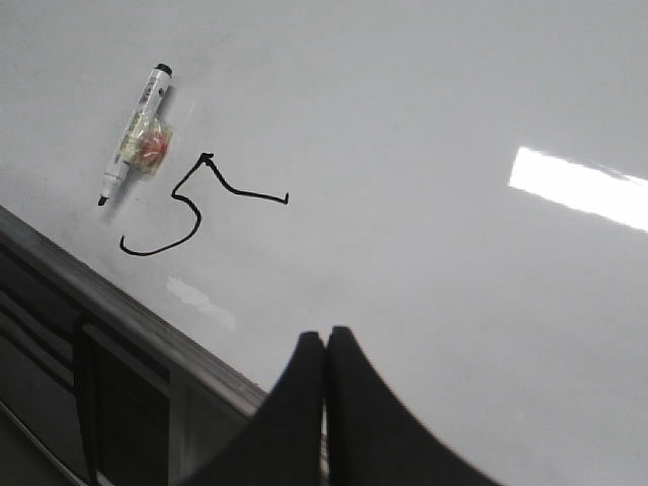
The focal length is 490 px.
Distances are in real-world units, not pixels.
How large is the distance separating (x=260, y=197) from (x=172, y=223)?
0.249 feet

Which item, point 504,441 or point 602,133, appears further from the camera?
point 602,133

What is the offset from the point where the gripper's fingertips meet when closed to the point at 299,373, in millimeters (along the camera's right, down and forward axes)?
(-6, -6, -26)

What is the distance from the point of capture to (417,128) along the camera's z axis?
1.152ft

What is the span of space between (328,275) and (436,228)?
0.079 m

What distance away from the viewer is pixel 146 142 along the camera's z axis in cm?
40.8

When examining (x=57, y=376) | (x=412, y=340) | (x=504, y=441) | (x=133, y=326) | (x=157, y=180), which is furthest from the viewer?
(x=57, y=376)

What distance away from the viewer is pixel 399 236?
1.083ft

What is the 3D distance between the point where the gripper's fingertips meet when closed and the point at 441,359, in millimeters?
197

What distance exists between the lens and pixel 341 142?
36.7 cm

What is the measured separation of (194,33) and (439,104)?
0.241 metres

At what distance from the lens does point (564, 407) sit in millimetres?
269

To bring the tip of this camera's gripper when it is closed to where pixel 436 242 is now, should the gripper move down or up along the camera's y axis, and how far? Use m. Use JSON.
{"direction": "up", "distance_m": 0.025}

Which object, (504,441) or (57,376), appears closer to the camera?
(504,441)

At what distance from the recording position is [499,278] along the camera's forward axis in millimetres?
301

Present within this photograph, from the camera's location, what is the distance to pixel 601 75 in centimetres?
32.0

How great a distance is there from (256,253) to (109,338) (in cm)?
23.8

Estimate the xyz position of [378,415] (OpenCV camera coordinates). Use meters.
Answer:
(0.008, 0.029, 0.077)

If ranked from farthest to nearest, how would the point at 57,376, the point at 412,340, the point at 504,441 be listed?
1. the point at 57,376
2. the point at 412,340
3. the point at 504,441

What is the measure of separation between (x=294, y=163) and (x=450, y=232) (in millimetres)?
129

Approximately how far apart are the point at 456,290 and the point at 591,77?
0.164 meters

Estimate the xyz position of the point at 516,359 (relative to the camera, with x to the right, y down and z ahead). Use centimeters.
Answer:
(10.7, 7.3, 28.4)

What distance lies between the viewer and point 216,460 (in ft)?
0.220

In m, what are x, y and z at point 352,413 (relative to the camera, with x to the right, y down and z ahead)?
(0.004, 0.029, 0.079)

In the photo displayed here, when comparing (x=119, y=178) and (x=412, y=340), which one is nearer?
(x=412, y=340)

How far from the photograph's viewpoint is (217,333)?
0.348 meters

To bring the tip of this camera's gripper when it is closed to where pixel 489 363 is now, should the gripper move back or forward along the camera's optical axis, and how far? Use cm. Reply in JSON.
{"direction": "forward", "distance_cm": 17.1}
